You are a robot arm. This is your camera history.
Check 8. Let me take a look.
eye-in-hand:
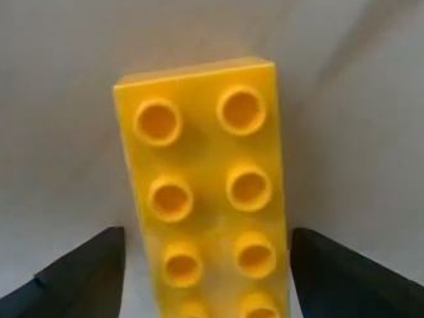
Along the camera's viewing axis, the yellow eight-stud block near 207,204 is 9.0 cm out.
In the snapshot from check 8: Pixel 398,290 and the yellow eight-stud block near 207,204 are 4.0 cm apart.
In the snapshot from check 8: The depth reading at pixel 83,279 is 7.1 cm.
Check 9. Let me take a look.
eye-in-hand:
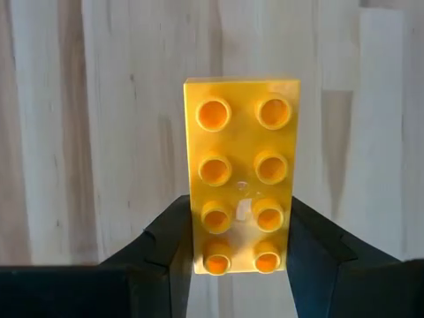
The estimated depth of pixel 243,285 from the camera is 23.3 cm.
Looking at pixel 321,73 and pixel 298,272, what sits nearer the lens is pixel 298,272.
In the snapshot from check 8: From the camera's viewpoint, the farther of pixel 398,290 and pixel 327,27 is pixel 327,27.
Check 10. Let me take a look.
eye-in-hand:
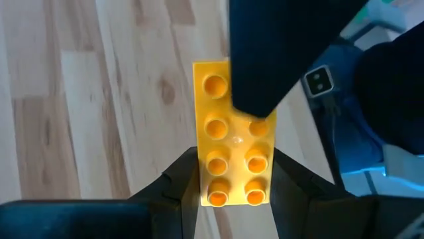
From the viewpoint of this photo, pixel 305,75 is 38.2 cm away.
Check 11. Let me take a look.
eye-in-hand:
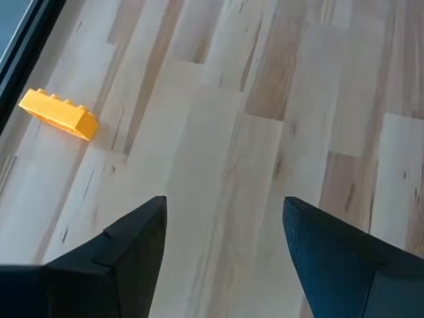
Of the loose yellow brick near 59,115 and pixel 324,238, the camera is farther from the loose yellow brick near 59,115.
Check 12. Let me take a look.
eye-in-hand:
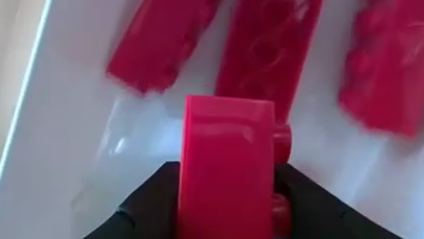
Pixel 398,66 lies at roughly 14.1 cm from the camera.
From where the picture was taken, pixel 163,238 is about 6.6 cm away.
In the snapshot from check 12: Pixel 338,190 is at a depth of 18.9 cm.
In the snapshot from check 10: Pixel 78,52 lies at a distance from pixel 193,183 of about 24.0 cm.
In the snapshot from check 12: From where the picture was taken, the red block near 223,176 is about 8.0 cm away.
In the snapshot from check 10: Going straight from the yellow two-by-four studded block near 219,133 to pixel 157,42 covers 24.5 cm.
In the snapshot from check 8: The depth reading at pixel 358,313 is 7.8 cm.
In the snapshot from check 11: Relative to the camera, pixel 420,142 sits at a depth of 26.0 cm.
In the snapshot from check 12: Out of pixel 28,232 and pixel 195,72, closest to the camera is pixel 28,232.
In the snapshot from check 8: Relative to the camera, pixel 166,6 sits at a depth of 9.6 cm.
